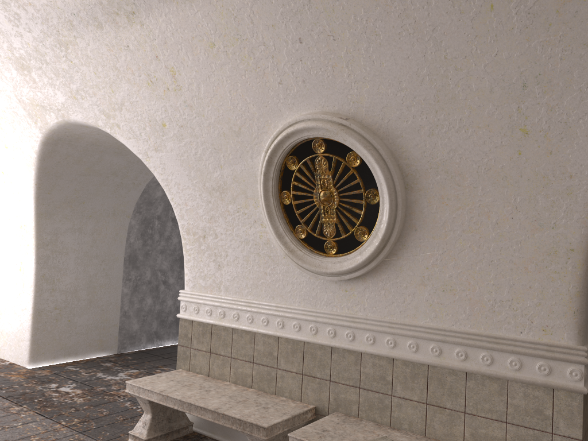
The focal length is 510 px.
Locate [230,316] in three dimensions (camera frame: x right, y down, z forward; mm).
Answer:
(-552, 836, 4427)

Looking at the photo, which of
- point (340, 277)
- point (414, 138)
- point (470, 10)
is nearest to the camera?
point (470, 10)

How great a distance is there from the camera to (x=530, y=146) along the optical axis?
2.89 metres

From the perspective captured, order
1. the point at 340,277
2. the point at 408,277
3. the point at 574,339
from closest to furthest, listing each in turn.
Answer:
the point at 574,339 → the point at 408,277 → the point at 340,277

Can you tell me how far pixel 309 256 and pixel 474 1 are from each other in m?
2.03

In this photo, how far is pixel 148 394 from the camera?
4076 millimetres

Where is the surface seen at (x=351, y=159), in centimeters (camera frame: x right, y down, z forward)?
(40, -42, 353)

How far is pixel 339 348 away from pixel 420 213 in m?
1.19

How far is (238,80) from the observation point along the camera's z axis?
3791 millimetres

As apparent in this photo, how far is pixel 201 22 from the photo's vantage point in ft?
11.9

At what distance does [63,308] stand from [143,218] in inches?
65.9

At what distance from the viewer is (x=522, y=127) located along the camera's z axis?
9.44 feet

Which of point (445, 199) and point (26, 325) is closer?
point (445, 199)

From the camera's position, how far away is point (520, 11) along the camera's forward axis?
103 inches

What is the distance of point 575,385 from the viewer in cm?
288

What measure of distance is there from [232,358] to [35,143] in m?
3.43

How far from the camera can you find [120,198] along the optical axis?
7124 millimetres

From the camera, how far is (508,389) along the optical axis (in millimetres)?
3085

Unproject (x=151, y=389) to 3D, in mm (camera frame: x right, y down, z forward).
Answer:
(-1131, 1346, 4053)

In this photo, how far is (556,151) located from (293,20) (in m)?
1.77

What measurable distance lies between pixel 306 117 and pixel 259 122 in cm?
48

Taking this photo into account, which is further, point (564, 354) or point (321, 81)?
point (321, 81)

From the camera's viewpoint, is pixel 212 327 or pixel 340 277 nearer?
pixel 340 277
